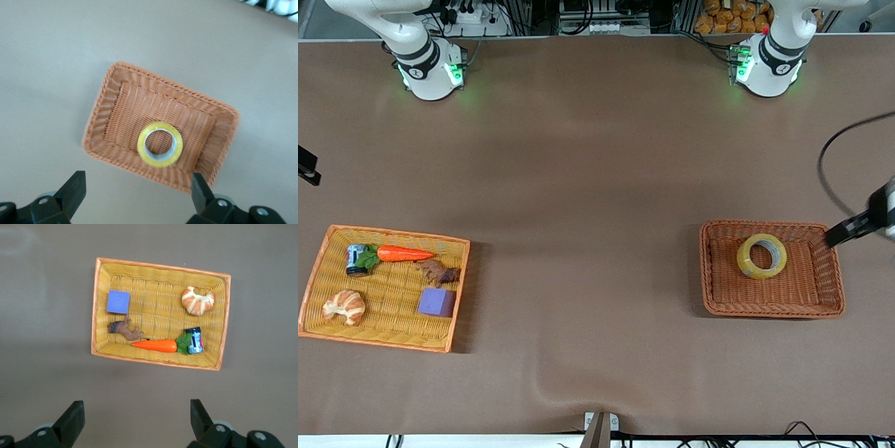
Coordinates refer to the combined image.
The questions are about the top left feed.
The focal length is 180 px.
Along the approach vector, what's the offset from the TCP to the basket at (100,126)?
The basket at (100,126) is 309mm ahead.
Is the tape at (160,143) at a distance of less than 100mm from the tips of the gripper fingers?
no
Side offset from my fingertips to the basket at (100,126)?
For the basket at (100,126): 121mm to the left.
